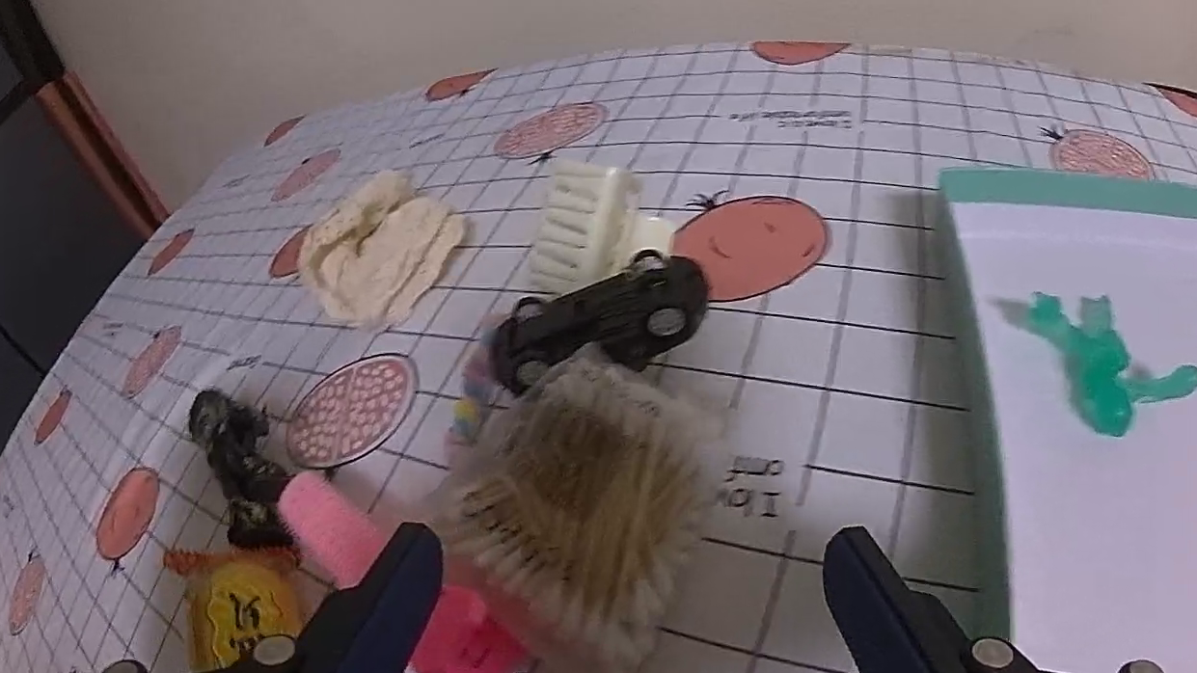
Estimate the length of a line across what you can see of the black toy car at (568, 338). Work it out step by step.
Physical size ≈ 7.3 cm
Opposite edges: (493, 369), (706, 284)
Size in pixels = √((706 - 493)² + (369 - 284)²) = 229 px
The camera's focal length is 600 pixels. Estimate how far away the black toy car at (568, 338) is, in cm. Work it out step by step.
Depth = focal length · physical size / size in pixels = 600 · 7.3 / 229 = 19.1 cm
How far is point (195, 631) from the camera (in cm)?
14.4
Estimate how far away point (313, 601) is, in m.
0.186
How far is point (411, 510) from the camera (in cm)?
20.1
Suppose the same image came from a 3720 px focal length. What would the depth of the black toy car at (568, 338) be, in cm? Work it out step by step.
Depth = focal length · physical size / size in pixels = 3720 · 7.3 / 229 = 118.6 cm
